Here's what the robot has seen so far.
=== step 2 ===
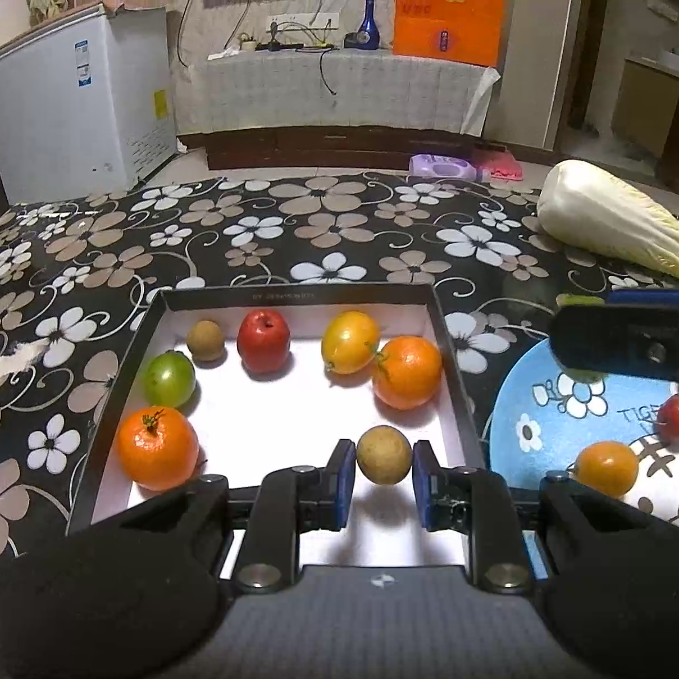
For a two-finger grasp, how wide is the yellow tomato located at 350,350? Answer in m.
0.032 m
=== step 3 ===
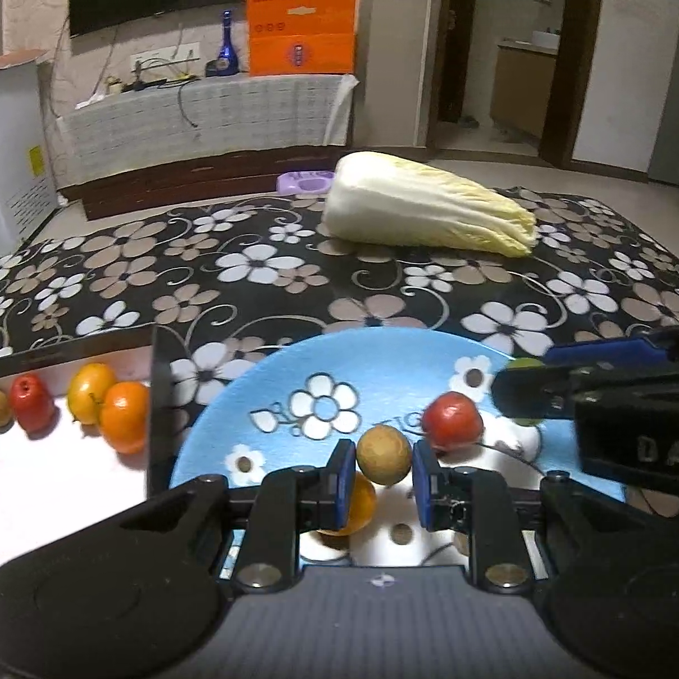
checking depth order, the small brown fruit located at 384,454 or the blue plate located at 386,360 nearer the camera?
The small brown fruit
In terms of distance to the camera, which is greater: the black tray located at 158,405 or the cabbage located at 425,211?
The cabbage
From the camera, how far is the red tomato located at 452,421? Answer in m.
0.202 m
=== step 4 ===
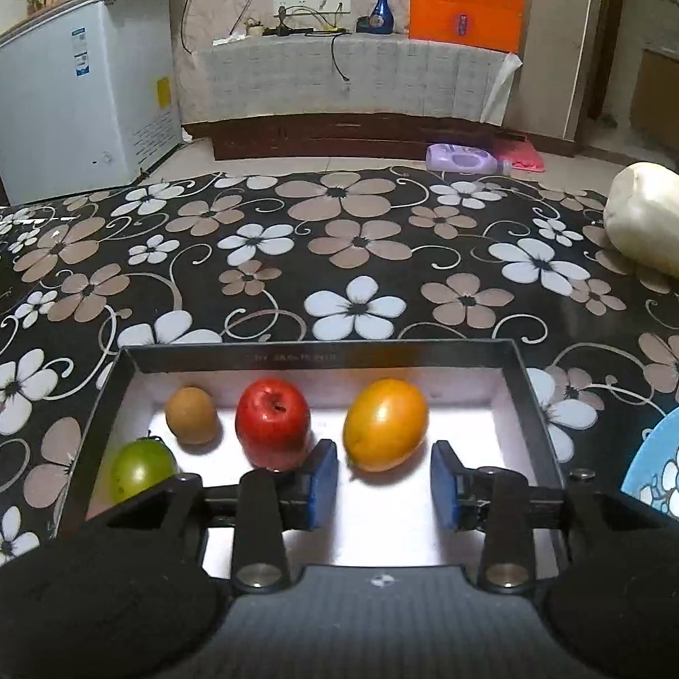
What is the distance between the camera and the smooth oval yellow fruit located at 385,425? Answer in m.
0.152 m
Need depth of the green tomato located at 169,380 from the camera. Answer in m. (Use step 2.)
0.207 m
